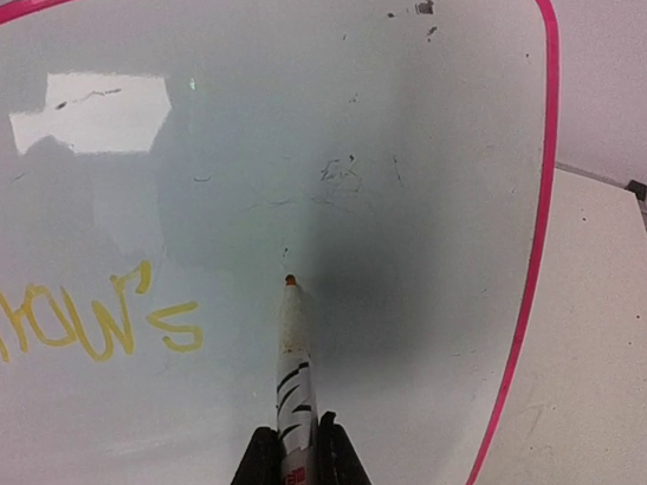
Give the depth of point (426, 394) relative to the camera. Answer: 17.7 centimeters
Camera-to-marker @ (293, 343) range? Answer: 11.0 centimeters
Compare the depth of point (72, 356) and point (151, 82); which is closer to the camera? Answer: point (151, 82)
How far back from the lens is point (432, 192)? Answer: 13.6 centimeters
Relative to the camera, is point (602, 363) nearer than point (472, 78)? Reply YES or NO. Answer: NO
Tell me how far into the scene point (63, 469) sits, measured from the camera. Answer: 15.8 centimeters
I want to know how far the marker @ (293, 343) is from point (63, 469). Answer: 16.2 centimeters
